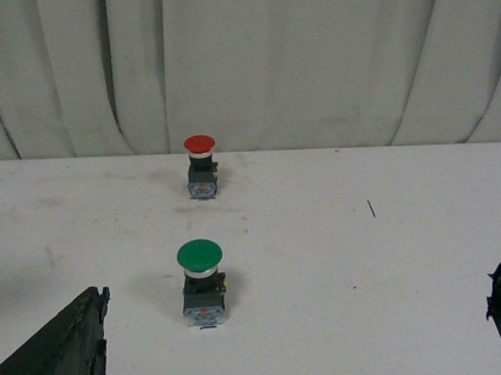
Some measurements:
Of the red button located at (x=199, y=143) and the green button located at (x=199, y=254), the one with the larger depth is the red button.
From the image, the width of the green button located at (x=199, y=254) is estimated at 3.7 cm.
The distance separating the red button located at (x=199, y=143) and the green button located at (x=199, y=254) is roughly 21.3 cm.
